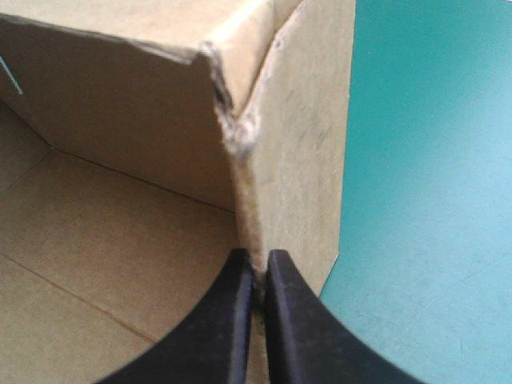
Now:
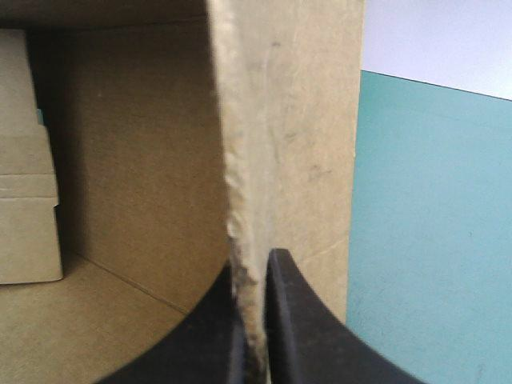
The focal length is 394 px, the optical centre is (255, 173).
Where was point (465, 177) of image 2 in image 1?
out of view
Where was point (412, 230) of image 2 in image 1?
out of view
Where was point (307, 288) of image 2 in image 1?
on the gripper
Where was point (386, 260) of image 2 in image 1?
[469, 221]
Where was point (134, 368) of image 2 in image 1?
on the gripper
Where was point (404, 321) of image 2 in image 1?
[488, 327]
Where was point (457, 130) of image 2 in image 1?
out of view
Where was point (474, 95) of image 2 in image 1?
out of view
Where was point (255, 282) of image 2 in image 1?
moved
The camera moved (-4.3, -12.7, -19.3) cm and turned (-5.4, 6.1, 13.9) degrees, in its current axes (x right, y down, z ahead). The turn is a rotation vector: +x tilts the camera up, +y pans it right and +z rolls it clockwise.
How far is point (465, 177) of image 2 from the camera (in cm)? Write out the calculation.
In image 1: out of view, so can't triangulate
Depth: about 50.6 cm
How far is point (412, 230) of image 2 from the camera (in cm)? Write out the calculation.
In image 1: out of view, so can't triangulate
Depth: about 48.2 cm
